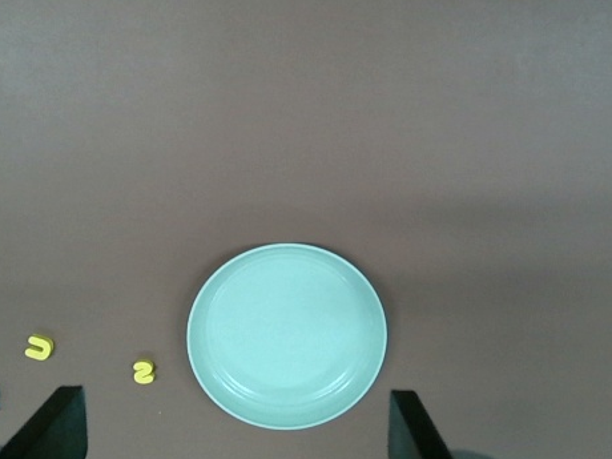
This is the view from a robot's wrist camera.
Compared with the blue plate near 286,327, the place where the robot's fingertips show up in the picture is lower.
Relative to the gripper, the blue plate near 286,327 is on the right.
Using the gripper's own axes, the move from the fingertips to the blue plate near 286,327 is 2.5 cm to the right, 9.9 cm down and 35.4 cm forward.
